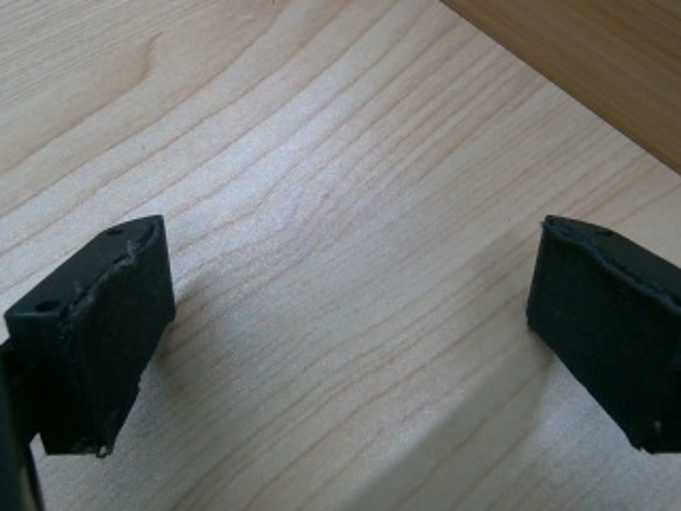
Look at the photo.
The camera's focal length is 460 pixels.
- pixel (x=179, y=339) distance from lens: 10 cm
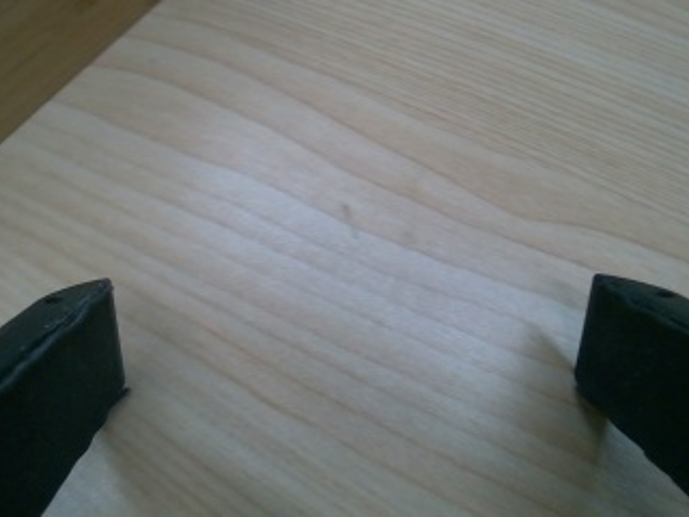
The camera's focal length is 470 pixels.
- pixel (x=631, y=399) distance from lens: 8 cm
